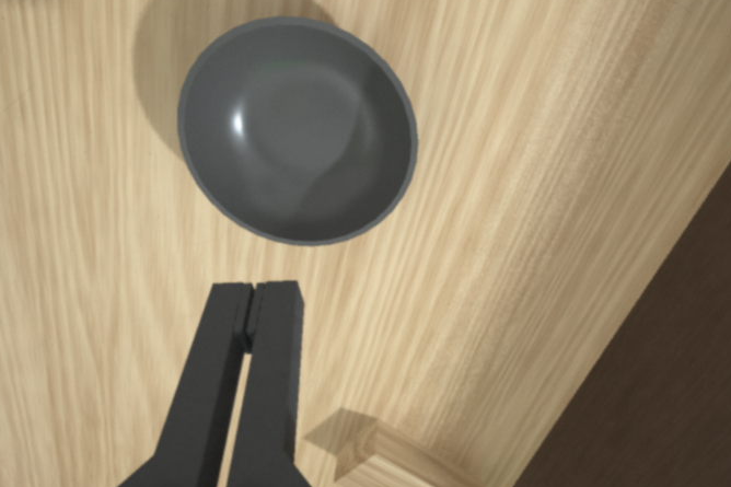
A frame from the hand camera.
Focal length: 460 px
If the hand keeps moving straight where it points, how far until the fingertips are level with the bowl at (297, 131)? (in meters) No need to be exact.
About 0.11 m
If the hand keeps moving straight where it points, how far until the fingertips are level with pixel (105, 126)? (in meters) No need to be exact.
About 0.12 m
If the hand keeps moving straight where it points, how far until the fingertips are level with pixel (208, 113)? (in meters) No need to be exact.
About 0.11 m
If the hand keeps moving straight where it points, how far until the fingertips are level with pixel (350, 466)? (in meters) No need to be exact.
About 0.02 m
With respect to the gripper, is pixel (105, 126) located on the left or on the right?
Left
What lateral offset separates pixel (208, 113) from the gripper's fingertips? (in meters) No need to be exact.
Left by 0.04 m
